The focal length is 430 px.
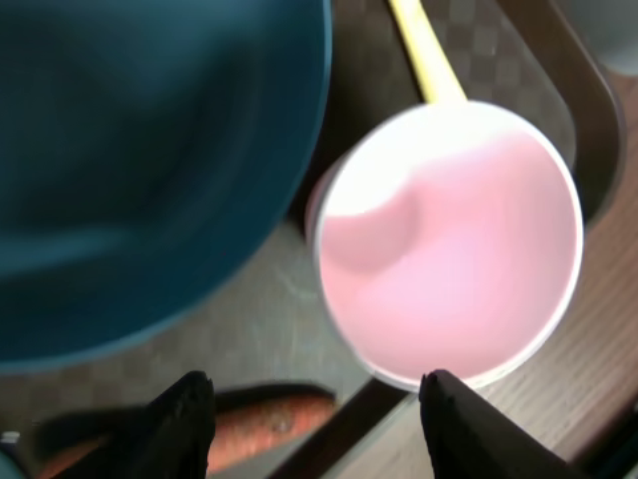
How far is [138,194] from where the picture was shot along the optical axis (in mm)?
174

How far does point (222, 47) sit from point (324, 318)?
0.12 metres

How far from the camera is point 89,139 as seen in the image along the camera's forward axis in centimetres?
16.8

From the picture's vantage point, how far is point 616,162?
0.20 m

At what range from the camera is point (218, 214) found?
0.543ft

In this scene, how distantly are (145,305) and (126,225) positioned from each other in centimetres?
4.1

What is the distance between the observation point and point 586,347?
0.742 feet

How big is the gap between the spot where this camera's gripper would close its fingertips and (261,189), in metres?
0.08

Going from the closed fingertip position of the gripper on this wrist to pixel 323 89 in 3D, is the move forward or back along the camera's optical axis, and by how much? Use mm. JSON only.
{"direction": "forward", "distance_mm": 40}

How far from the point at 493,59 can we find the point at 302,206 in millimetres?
108

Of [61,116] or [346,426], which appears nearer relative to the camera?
[61,116]

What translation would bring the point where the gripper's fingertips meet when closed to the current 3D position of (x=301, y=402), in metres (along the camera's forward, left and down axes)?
(0.102, 0.006, 0.041)

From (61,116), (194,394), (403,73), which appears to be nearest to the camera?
(194,394)

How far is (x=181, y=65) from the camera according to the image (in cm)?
16.8

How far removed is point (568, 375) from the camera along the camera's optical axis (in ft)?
0.74

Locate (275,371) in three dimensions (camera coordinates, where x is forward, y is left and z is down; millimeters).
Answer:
(196, 20, 60)

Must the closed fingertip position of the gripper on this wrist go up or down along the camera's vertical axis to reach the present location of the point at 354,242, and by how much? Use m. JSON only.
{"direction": "up", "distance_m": 0.032}

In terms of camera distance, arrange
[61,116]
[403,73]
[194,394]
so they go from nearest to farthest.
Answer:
[194,394], [61,116], [403,73]

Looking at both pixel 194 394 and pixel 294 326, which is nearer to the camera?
pixel 194 394

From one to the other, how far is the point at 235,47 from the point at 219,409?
153 mm

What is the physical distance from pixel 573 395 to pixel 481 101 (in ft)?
0.53

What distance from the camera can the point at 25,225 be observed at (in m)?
0.17

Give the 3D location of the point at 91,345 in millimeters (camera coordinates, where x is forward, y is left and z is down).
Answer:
(139, 74, 35)

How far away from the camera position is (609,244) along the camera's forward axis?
21.9 cm

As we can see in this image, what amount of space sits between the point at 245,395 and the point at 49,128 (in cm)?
13.7

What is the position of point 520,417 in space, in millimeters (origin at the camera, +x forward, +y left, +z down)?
(225, -105, 93)

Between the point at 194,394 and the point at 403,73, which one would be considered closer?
the point at 194,394
